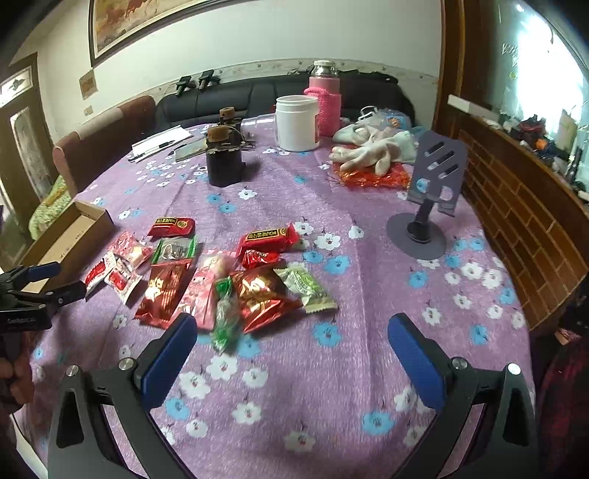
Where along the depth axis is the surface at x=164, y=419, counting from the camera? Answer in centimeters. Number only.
11.9

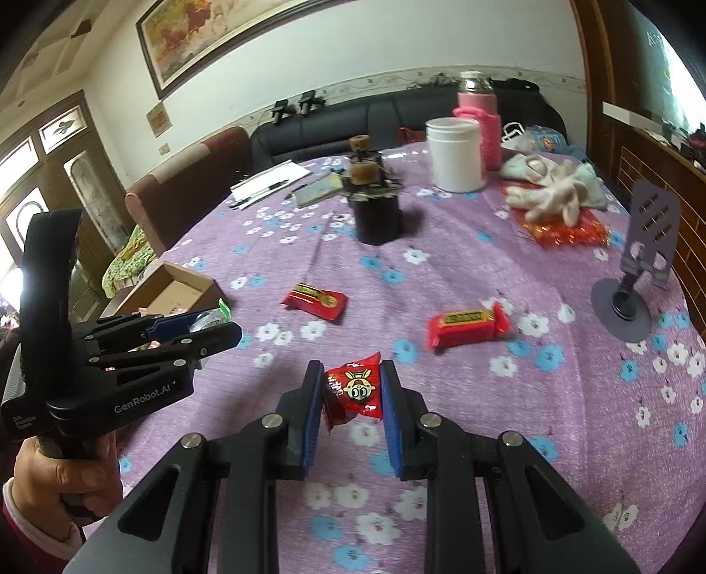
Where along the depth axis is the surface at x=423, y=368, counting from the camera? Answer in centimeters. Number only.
19.5

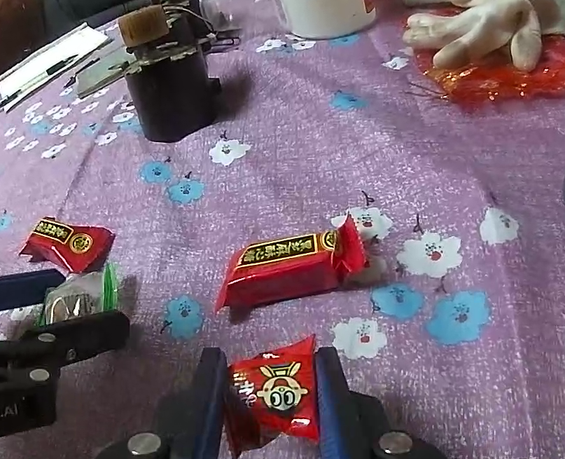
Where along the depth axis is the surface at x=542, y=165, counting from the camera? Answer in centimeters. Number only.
19.5

